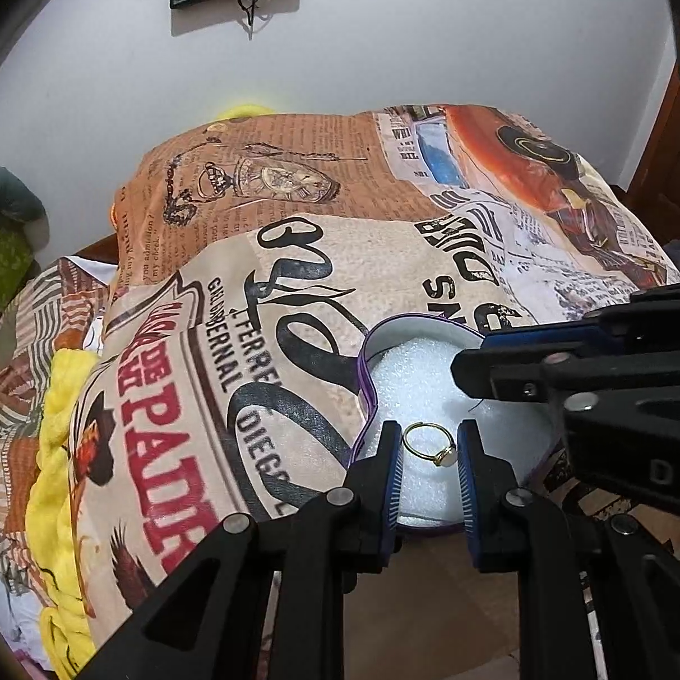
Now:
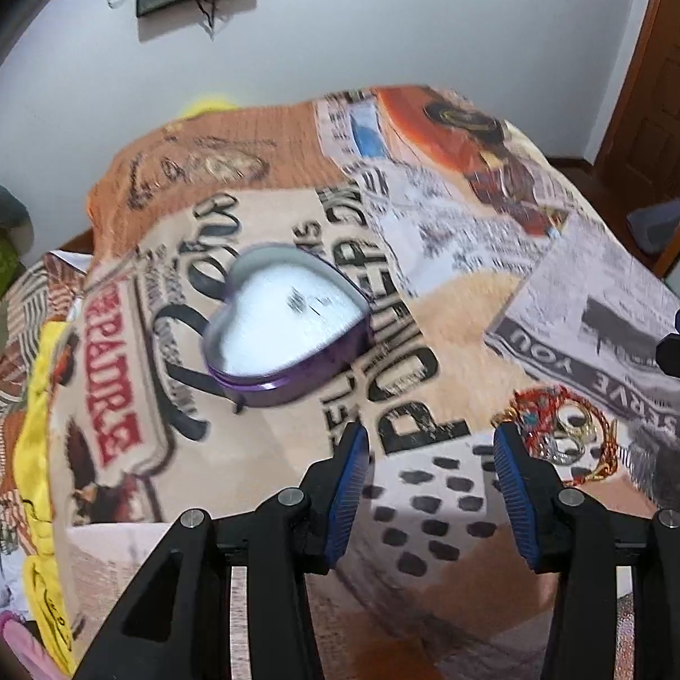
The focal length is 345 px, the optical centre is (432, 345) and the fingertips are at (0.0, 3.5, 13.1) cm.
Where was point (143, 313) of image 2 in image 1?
[211, 390]
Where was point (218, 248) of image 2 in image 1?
[312, 299]
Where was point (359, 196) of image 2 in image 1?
[480, 242]
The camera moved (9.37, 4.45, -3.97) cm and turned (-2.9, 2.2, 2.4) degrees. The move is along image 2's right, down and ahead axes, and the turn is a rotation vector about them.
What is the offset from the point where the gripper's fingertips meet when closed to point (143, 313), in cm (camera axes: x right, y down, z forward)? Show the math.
Match in image 1: (211, 390)
Lens distortion: too large to triangulate
Depth ≈ 18.5 cm
Right of the camera ≈ -21.1 cm
Down from the camera ≈ -2.3 cm
Offset = (right, down, depth) - fingertips = (-21.1, -2.3, 18.5) - (0.0, 3.5, 13.1) = (-21.1, -5.8, 5.4) cm
Is that point where the fingertips would close? no
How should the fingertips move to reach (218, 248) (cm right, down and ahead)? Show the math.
Match in image 1: (312, 299)
Lens distortion: too large to triangulate
Depth ≈ 22.4 cm
Right of the camera ≈ -16.7 cm
Down from the camera ≈ -7.5 cm
Offset = (right, down, depth) - fingertips = (-16.7, -7.5, 22.4) - (0.0, 3.5, 13.1) = (-16.7, -11.0, 9.3) cm
Is that point where the fingertips would close? no
